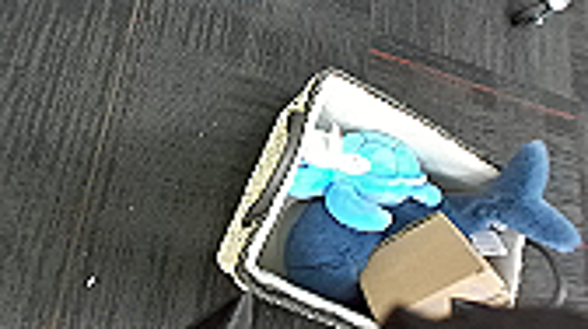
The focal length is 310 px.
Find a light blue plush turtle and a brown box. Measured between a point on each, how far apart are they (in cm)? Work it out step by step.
Light blue plush turtle: pixel (358, 169), depth ≈ 41.9 cm
Brown box: pixel (425, 271), depth ≈ 35.8 cm
Offset in the image plane ≈ 13.3 cm
Depth offset = 41.9 − 35.8 = 6.1 cm
Total distance = √(offset in the image plane² + depth offset²) = √(13.3² + 6.1²) = 14.6 cm
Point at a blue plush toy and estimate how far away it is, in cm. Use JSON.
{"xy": [330, 246], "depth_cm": 39.9}
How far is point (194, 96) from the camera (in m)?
0.505
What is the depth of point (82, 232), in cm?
42.5
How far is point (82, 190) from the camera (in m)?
0.433
